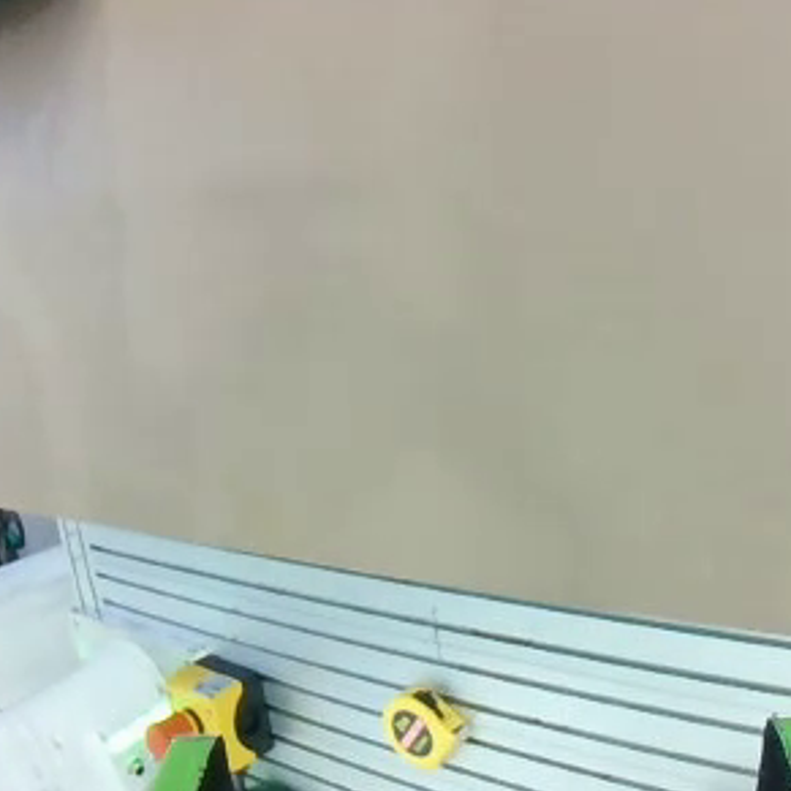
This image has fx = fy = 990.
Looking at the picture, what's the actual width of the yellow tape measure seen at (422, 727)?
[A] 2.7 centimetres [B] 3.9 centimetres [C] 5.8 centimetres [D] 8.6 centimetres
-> C
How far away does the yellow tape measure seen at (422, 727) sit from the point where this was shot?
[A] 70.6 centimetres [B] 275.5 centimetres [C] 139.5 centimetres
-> A
